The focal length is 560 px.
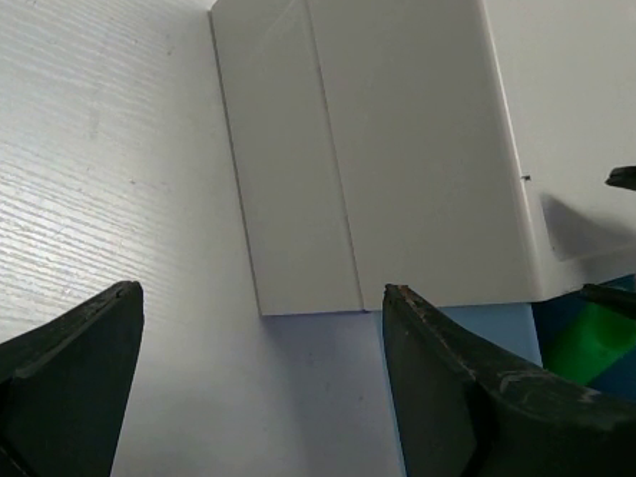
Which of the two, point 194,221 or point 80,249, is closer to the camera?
point 80,249

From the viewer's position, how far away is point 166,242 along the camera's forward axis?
0.884 ft

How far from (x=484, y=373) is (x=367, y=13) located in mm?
169

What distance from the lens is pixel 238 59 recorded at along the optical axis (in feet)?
0.930

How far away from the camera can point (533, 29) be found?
0.192m

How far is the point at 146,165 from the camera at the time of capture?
269 mm

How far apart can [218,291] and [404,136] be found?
12.8cm

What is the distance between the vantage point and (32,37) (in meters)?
0.245

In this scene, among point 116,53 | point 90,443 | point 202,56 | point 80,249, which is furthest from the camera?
point 202,56

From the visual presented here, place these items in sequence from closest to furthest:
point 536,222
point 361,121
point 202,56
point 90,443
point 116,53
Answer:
point 90,443 < point 536,222 < point 361,121 < point 116,53 < point 202,56

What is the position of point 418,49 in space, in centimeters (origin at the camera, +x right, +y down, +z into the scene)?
(3.5, -6.6, 19.9)

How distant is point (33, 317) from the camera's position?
0.228 meters

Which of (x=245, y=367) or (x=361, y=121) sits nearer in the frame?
(x=361, y=121)

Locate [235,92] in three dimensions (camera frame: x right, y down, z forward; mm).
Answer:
(-43, -76, 290)

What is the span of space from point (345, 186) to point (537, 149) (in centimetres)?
8.0

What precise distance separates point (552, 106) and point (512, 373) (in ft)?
0.425

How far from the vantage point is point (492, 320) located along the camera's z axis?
19.0 centimetres

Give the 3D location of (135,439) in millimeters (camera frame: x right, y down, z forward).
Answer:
(-82, 90, 246)

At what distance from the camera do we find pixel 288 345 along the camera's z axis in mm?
302

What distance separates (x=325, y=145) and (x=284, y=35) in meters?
0.056

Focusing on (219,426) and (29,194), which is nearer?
(29,194)

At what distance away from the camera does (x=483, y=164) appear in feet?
0.597
